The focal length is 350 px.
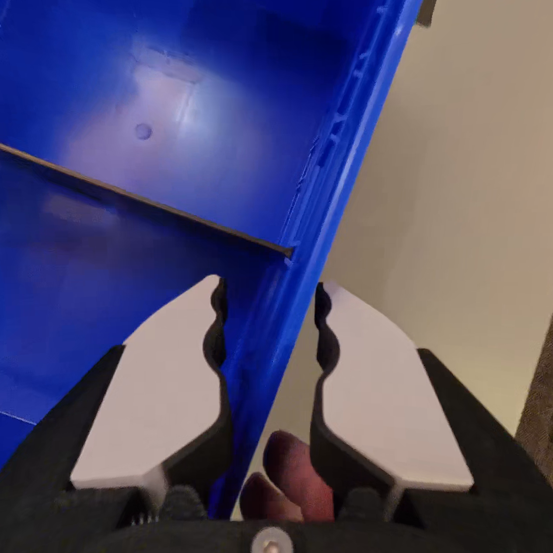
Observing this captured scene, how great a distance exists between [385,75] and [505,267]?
0.154 m

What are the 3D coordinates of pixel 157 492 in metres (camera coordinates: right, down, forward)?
(-0.022, 0.040, 0.061)

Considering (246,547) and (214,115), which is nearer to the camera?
(246,547)

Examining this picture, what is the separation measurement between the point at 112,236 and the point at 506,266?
0.226m

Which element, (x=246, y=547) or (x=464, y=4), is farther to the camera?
(x=464, y=4)

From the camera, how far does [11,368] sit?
0.193 m

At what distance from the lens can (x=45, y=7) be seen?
0.204 meters

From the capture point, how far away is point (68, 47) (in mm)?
204

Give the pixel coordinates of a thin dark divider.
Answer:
[70, 174]

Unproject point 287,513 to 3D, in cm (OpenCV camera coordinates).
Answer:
(0.3, 7.4, 10.4)

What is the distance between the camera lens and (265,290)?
167 millimetres

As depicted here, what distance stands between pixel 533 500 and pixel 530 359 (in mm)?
180

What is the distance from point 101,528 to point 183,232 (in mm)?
163

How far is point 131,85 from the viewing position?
8.01 inches

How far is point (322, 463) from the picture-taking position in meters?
0.074

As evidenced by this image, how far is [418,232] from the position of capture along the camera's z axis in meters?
0.207

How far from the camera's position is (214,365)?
0.100 meters
